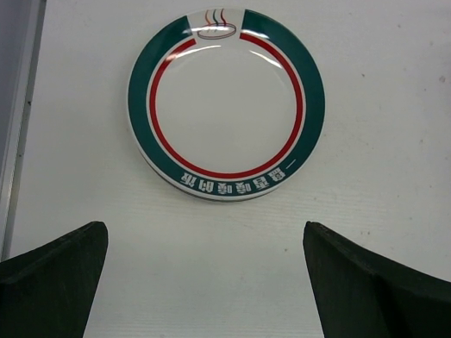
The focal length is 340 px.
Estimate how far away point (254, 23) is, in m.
0.348
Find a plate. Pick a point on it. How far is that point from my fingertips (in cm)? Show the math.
Where the fingertips would meet: at (203, 229), depth ~ 14.9 cm
Plate: at (227, 90), depth ~ 36.1 cm
Ahead = object depth - fingertip depth = 36.1 - 14.9 = 21.2 cm
Right of the fingertips ~ 1.7 cm
Down from the fingertips ~ -12.5 cm
Distance = sqrt(ahead**2 + right**2 + down**2) = sqrt(21.2**2 + 1.7**2 + (-12.5)**2) = 24.7 cm
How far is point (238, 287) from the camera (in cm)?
34.7
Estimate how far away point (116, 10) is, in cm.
37.5
